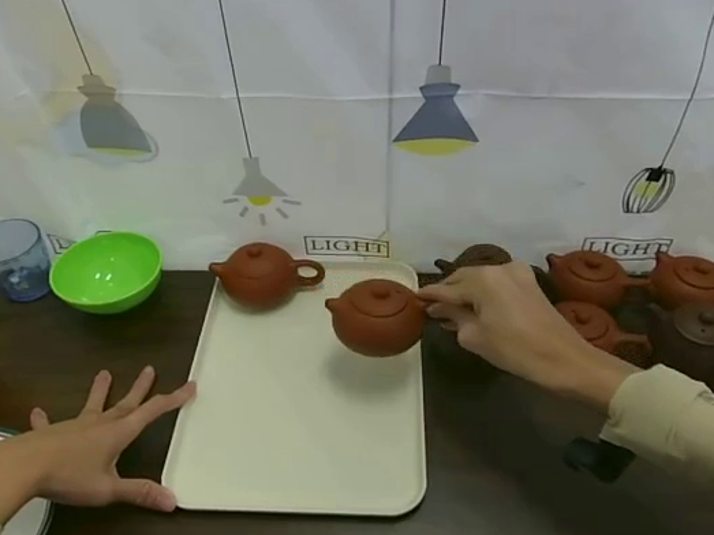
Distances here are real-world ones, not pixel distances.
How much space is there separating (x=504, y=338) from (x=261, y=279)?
1.003 feet

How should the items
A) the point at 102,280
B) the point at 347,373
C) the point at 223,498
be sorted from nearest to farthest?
1. the point at 223,498
2. the point at 347,373
3. the point at 102,280

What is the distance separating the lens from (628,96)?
55.2cm

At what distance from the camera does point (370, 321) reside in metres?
0.559

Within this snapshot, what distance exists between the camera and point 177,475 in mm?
570

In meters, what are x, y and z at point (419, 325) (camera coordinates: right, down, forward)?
(0.052, 0.054, 0.563)

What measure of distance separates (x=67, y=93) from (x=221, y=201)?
0.594ft

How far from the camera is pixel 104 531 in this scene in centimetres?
55.4

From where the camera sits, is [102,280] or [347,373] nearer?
[347,373]

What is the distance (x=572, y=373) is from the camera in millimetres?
443

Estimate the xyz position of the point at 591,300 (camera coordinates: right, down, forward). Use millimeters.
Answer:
(227, 35, 652)

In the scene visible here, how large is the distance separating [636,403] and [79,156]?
0.558m

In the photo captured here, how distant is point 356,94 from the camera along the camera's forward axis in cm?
56.4

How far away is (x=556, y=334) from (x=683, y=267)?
0.879 ft

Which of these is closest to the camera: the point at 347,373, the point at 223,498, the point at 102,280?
the point at 223,498

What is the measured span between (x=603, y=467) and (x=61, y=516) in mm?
432

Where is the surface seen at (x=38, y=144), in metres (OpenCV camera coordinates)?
(-0.313, -0.134, 0.655)

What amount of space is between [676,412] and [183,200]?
507 mm

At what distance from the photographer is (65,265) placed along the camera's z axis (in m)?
0.733

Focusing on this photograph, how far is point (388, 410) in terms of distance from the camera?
1.984ft

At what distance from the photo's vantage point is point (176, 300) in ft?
2.393

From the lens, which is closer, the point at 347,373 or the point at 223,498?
the point at 223,498
